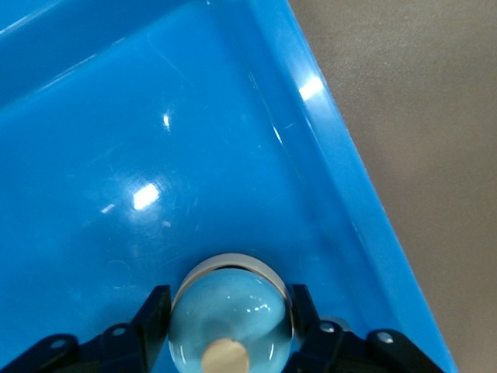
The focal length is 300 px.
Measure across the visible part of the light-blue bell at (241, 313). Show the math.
Actual span ≈ 5.5 cm
Endpoints: (171, 313), (292, 313)
Span in the image = 292 − 171 = 121 px
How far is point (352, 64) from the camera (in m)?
0.149
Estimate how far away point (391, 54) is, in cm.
14.7
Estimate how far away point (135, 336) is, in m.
0.108
